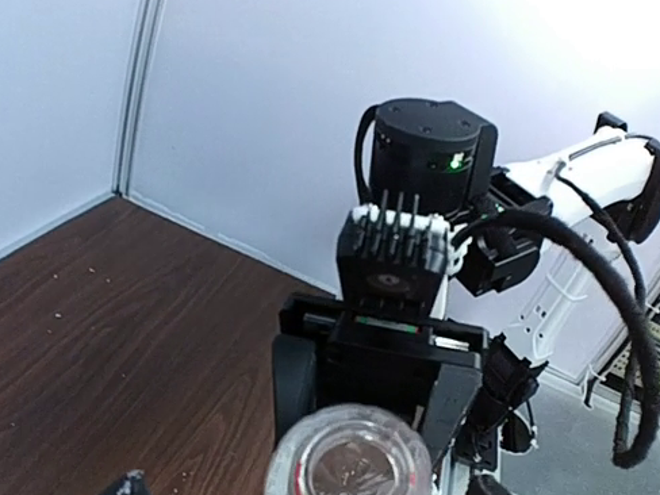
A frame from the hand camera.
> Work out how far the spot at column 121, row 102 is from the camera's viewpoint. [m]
0.777 m.
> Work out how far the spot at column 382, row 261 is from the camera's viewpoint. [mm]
145 mm.
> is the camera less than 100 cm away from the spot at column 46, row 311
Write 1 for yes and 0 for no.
1
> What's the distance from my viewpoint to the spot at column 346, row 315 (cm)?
20.5 cm.
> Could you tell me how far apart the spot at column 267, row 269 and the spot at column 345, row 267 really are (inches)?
25.1 in.
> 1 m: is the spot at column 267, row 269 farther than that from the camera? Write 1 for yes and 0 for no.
0
